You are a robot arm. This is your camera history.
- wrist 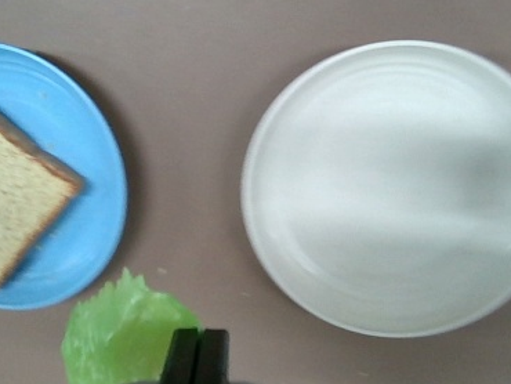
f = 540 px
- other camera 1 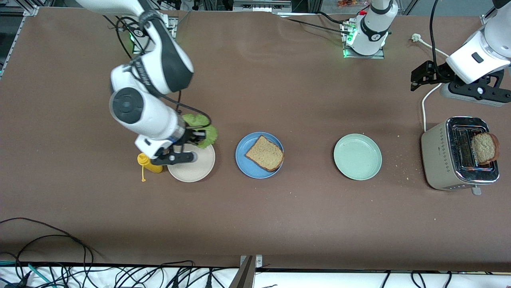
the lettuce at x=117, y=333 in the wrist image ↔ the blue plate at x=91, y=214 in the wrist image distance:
23 cm
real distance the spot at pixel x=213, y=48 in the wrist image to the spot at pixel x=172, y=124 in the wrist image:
6 cm
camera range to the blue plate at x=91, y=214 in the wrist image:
39 cm
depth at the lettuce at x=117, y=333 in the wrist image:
18 cm
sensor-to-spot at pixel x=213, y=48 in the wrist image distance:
36 cm
